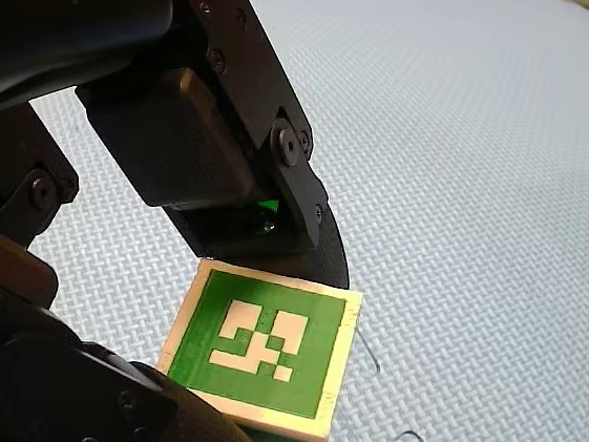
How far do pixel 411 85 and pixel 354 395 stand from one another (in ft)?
0.763

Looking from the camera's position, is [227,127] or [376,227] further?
[376,227]

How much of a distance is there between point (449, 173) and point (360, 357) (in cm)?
13.0

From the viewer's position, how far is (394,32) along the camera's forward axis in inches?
18.57

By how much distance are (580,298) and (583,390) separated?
0.051m

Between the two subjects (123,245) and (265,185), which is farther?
(123,245)

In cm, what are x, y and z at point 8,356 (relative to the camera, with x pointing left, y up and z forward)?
(3.3, -1.6, 7.7)

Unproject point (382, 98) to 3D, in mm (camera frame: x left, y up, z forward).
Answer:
(-49, 68, 383)

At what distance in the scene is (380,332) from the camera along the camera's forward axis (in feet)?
0.794

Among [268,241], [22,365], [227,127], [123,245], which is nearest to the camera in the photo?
[22,365]

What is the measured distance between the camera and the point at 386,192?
1.015 feet

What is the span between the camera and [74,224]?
270mm

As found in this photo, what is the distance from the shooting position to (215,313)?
0.131 metres

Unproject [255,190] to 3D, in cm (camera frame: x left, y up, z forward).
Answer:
(0.7, 0.5, 12.3)

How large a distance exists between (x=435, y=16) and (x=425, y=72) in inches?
4.74

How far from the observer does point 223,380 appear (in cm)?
12.0

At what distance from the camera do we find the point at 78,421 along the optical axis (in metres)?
0.083

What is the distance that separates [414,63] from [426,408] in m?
0.268

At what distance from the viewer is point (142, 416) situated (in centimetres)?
8.7

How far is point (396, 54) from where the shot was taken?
43.9cm

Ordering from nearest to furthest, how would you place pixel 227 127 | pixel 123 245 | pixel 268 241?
1. pixel 227 127
2. pixel 268 241
3. pixel 123 245

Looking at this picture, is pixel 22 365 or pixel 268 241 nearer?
pixel 22 365

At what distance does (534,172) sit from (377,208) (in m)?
0.102
